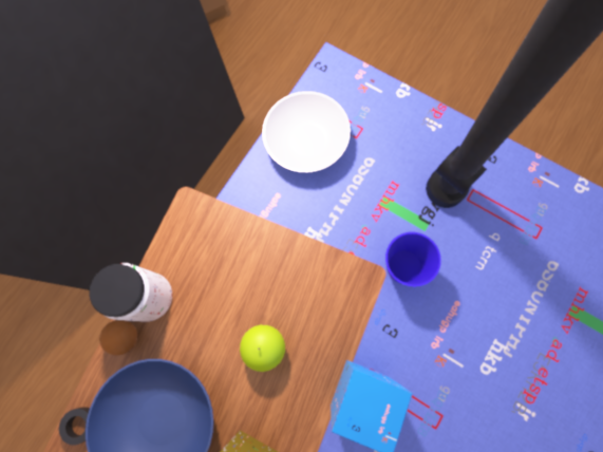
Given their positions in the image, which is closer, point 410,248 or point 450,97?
point 410,248

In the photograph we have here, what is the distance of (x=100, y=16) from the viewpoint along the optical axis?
0.819 m

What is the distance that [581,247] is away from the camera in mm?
740

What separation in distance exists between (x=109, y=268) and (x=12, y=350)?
107.5 centimetres

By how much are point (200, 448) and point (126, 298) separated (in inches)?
10.18

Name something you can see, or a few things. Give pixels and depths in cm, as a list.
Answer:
- bowl (149, 428): 70.8 cm
- ball (118, 337): 69.6 cm
- jar (130, 293): 63.9 cm

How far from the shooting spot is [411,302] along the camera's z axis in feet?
2.411

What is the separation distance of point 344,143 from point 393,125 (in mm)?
112

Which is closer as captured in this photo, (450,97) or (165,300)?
(165,300)

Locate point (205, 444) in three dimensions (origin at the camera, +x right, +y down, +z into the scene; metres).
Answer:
(-0.145, 0.331, 0.669)

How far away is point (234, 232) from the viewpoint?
2.565 feet

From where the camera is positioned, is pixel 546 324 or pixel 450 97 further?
pixel 450 97

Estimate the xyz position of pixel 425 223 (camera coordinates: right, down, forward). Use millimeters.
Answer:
(218, -5, 766)

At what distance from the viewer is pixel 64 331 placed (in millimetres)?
1442

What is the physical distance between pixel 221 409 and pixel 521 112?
0.608 meters

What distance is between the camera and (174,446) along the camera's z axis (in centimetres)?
69.8

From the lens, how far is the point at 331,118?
2.646 feet

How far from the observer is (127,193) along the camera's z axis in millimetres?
1196
